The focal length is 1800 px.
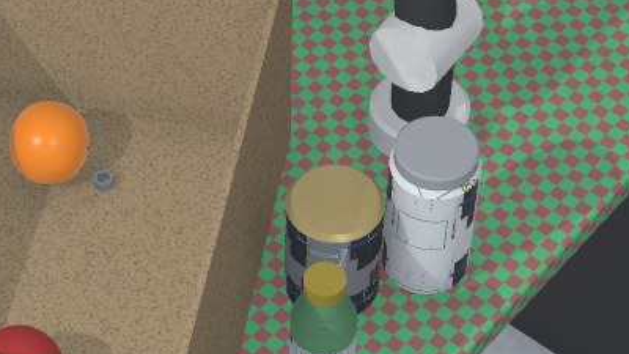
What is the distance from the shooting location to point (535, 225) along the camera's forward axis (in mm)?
1471

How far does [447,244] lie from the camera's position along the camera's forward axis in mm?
1373

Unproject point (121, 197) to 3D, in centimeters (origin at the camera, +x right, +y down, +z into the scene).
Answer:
(-15.8, 1.7, 148.0)

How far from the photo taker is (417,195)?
4.361 feet

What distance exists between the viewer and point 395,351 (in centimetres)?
139.3

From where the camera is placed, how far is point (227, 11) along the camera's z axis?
1414mm

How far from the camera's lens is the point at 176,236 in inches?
57.28

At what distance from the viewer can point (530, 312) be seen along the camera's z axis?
7.947 feet

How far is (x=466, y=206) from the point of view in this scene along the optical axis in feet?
4.42

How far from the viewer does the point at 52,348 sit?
1.32m
